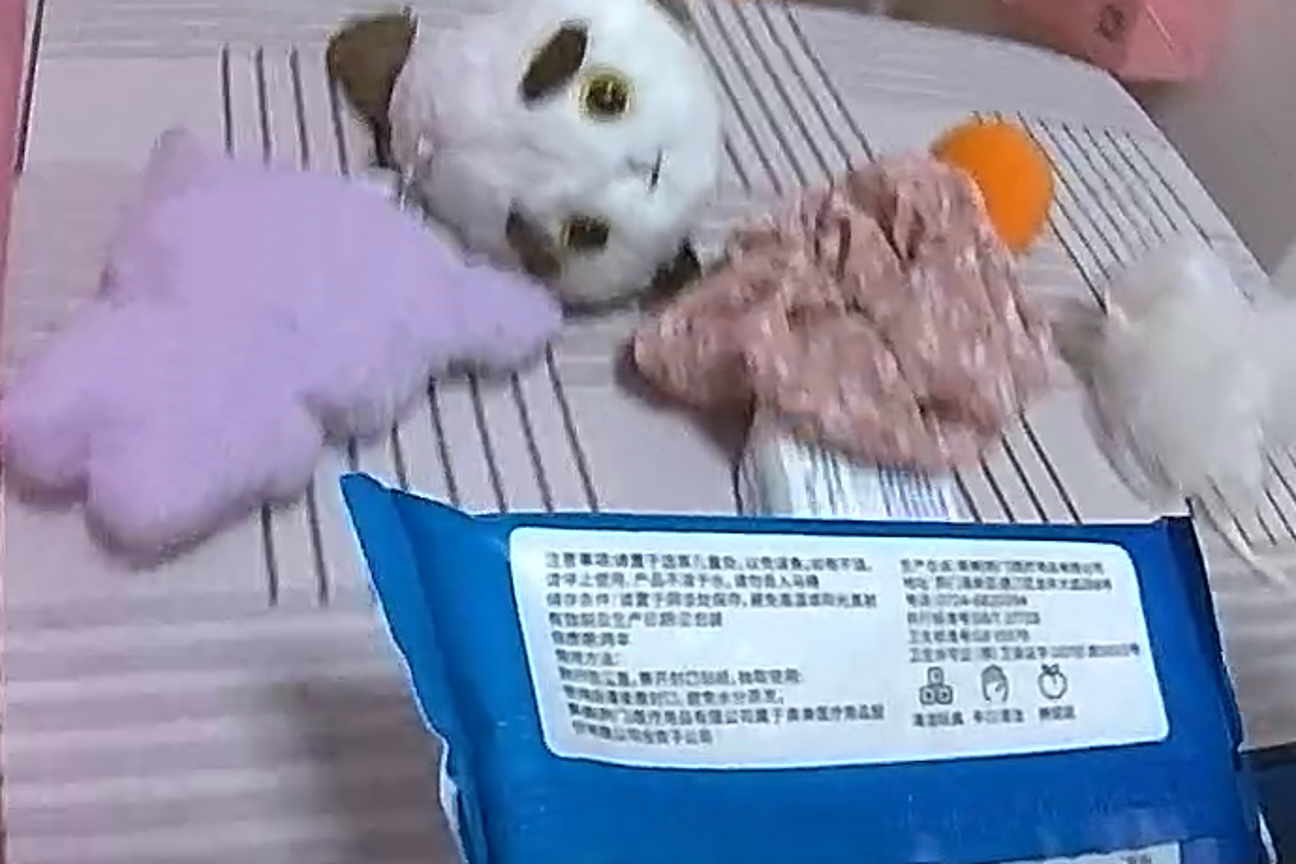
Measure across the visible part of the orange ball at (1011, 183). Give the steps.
Actual size ~ 3.7 cm
Opposite edges: (965, 123), (1044, 224)
Size in pixels = sqrt((1044 - 965)**2 + (224 - 123)**2) = 128 px
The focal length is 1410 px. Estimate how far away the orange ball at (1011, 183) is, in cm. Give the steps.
Distance = focal length * actual size / size in pixels = 1410 * 3.7 / 128 = 40.8 cm
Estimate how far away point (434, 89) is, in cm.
29.5
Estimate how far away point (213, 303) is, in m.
0.257
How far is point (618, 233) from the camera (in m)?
0.301
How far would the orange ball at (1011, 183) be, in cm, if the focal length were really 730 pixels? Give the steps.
Distance = focal length * actual size / size in pixels = 730 * 3.7 / 128 = 21.1 cm
